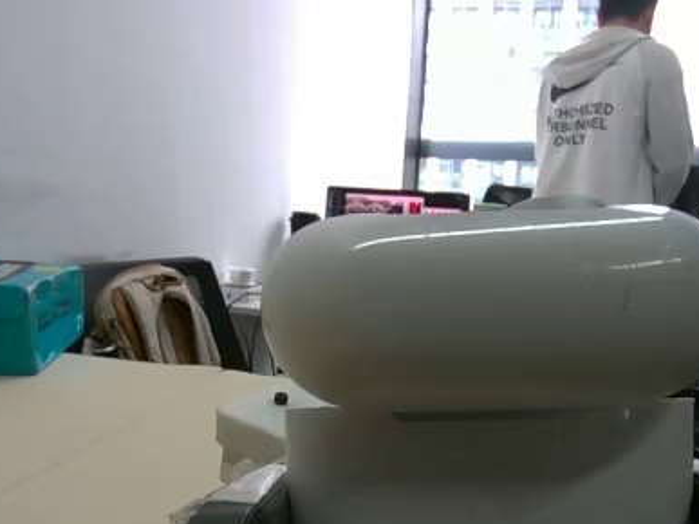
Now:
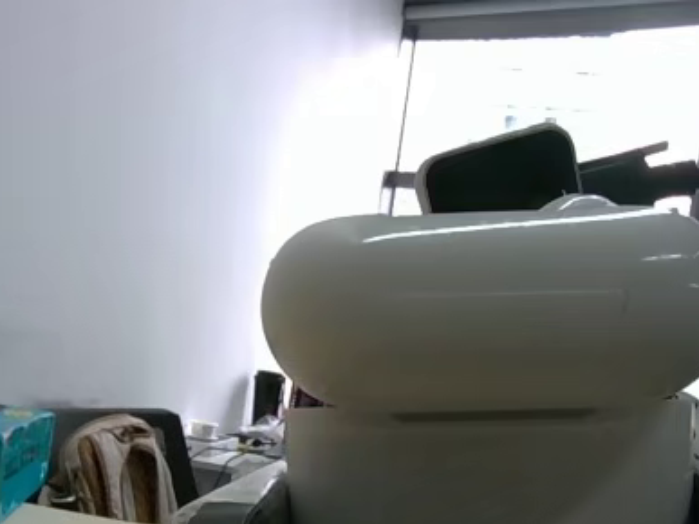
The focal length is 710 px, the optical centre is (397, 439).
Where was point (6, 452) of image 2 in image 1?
[35, 305]
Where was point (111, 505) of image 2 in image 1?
[149, 351]
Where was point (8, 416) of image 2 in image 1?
[36, 272]
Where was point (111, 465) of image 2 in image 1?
[144, 314]
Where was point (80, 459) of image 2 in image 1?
[114, 310]
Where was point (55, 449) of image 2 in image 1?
[88, 302]
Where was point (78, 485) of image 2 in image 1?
[116, 334]
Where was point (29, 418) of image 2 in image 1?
[55, 272]
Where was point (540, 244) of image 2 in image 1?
on the gripper
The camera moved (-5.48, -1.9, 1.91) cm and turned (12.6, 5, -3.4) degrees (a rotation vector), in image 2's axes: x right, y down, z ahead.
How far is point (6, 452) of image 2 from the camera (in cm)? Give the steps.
Match in image 1: (35, 305)
Lens distortion: small
Corrected for the turn = (35, 305) rotated by (-12.6, -5, 3.4) degrees = (-34, 436)
Parallax in x = -34 − 6 = -40 px
Pixels from centre = -34 − 397 = -431 px
Depth = (focal length × move right − pixels from centre × move ahead) / parallax = (710 × (-5.48) − (-431) × 1.91) / (-40) = (-3890.8 − (-823.21)) / (-40) = -3067.59 / (-40) = 76.7 cm
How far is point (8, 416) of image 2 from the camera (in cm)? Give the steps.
Match in image 1: (36, 272)
Lens distortion: small
Corrected for the turn = (36, 272) rotated by (-12.6, -5, 3.4) degrees = (-27, 404)
Parallax in x = -27 − 8 = -35 px
Pixels from centre = -27 − 397 = -424 px
Depth = (focal length × move right − pixels from centre × move ahead) / parallax = (710 × (-5.48) − (-424) × 1.91) / (-35) = (-3890.8 − (-809.84)) / (-35) = -3080.96 / (-35) = 88.0 cm
